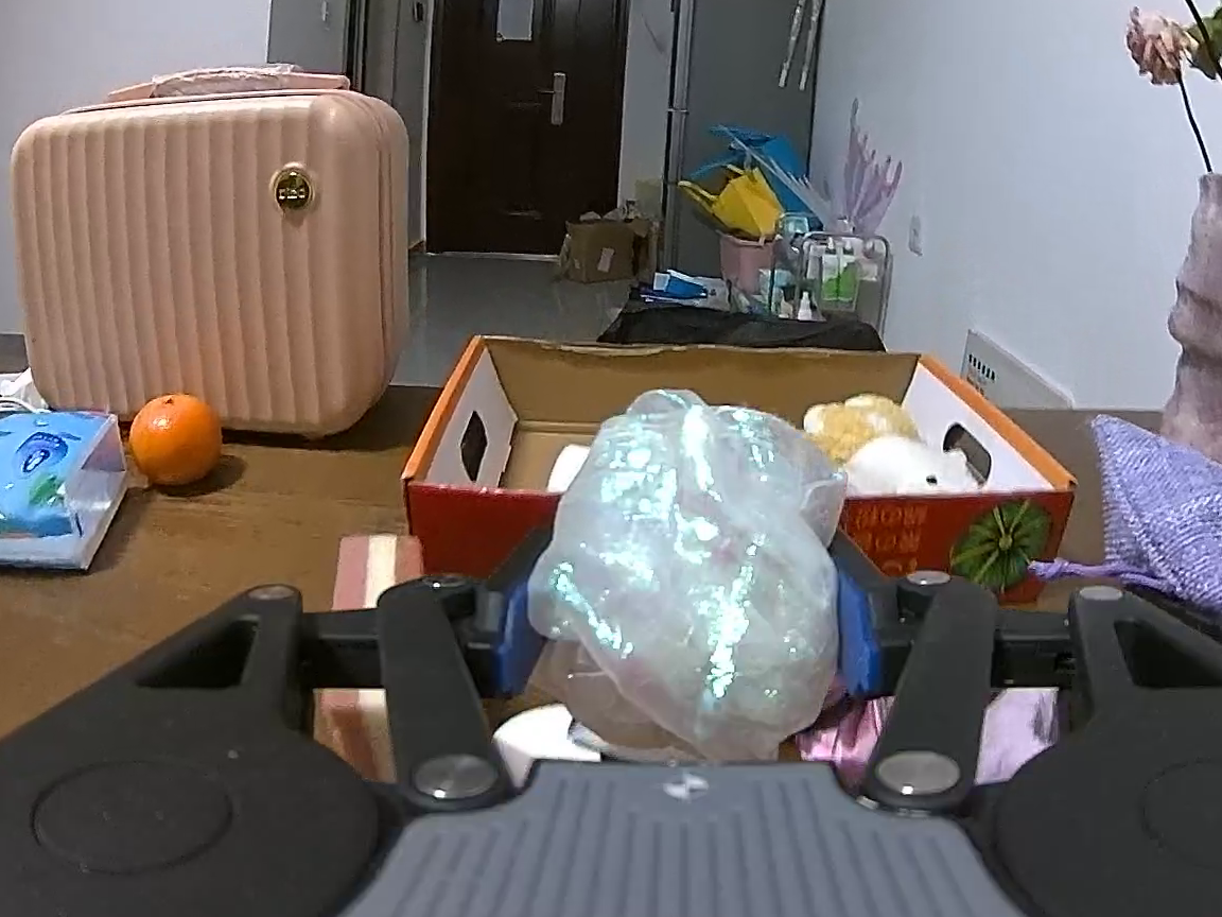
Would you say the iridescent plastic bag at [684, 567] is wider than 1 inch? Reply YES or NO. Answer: YES
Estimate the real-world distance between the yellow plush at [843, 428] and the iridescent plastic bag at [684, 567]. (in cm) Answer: 36.7
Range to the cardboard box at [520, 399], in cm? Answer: 55.6
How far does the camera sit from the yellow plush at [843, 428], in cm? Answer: 46.7
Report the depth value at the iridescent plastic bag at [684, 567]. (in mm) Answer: 112
